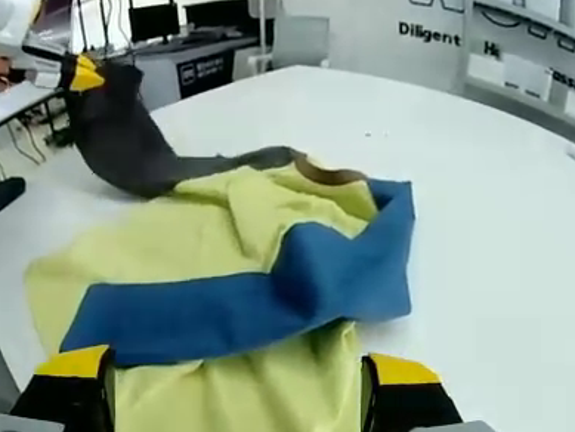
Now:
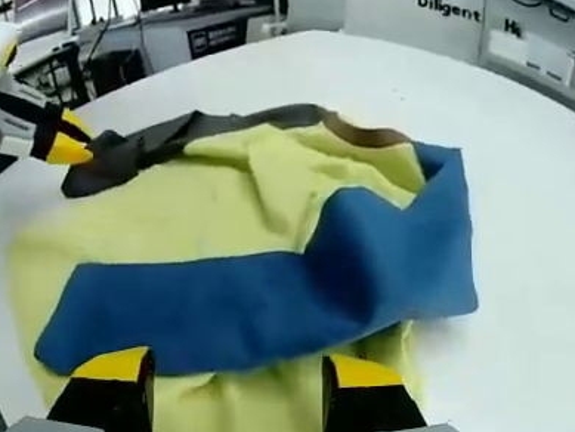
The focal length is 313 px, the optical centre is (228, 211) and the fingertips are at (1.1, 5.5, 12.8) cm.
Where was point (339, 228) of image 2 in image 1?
[294, 255]
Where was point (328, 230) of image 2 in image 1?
[286, 256]
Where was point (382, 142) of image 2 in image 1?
[341, 181]
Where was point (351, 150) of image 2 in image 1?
[315, 187]
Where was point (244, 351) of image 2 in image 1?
[221, 344]
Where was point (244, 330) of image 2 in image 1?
[222, 330]
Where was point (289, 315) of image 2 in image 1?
[255, 318]
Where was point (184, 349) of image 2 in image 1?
[176, 345]
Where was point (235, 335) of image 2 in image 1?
[215, 333]
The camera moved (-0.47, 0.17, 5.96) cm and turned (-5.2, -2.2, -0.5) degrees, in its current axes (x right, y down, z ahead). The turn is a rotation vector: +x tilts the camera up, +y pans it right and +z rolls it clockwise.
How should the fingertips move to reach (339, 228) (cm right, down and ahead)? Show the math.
Same point in image 1: (294, 255)
Lens distortion: too large to triangulate
Depth ≈ 15.9 cm
Right of the camera ≈ 5.9 cm
Down from the camera ≈ 0.9 cm
From the fingertips = (right, down, depth) - fingertips = (5.9, 0.9, 15.9) - (1.1, 5.5, 12.8) = (4.8, -4.6, 3.1) cm
Is that point where the fingertips would close? no
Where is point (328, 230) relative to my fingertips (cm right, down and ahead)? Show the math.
Same point in image 1: (286, 256)
Lens distortion: too large to triangulate
Depth ≈ 16.6 cm
Right of the camera ≈ 5.5 cm
Down from the camera ≈ 1.0 cm
From the fingertips = (right, down, depth) - fingertips = (5.5, 1.0, 16.6) - (1.1, 5.5, 12.8) = (4.4, -4.5, 3.8) cm
Is that point where the fingertips would close? no
